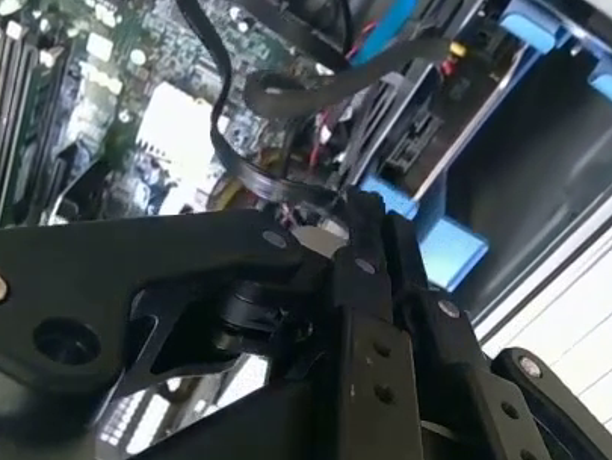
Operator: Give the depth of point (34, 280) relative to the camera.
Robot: Roughly 3.1 in.
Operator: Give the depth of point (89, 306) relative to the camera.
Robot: Roughly 3.1 in.
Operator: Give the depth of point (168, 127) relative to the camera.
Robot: Roughly 14.4 in.
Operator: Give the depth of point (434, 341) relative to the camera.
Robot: Roughly 4.4 in.
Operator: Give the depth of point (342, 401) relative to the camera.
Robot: Roughly 3.1 in.
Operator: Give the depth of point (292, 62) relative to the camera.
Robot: Roughly 13.1 in.
